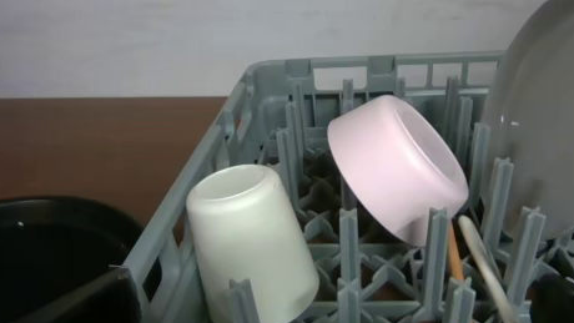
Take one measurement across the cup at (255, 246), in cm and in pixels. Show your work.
Physical span ≈ 6.2 cm
Endpoints: (198, 263), (302, 234)
Span in pixels = √((302 − 198)² + (263 − 234)²) = 108 px
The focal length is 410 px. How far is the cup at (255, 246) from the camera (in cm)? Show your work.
Depth = focal length × physical span / span in pixels = 410 × 6.2 / 108 = 23.5 cm
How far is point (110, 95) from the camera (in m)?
0.670
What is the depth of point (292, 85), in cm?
47.1
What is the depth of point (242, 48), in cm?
60.5
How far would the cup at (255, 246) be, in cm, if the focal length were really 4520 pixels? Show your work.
Depth = focal length × physical span / span in pixels = 4520 × 6.2 / 108 = 259.5 cm
